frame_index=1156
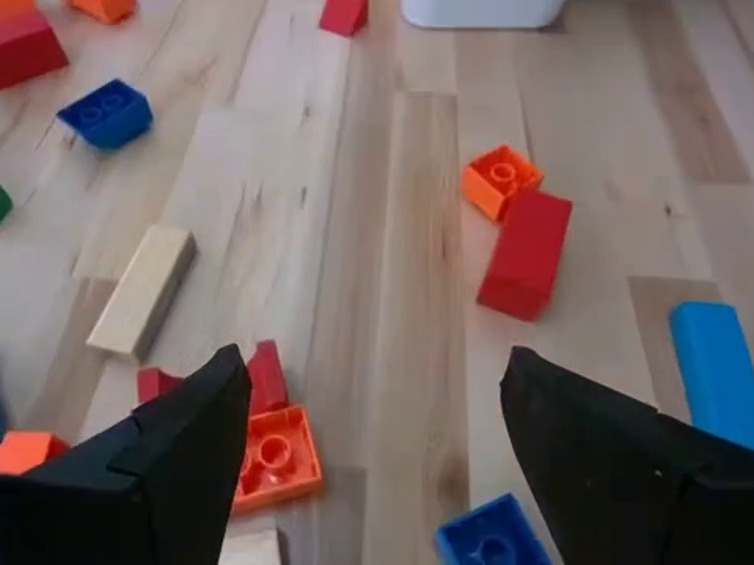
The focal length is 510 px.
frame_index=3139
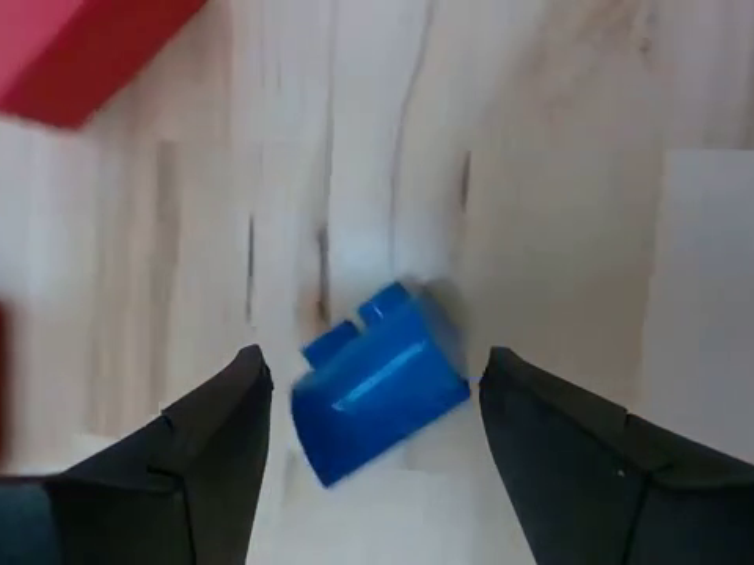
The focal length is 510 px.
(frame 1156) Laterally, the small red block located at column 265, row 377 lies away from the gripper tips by 3.6 cm left.
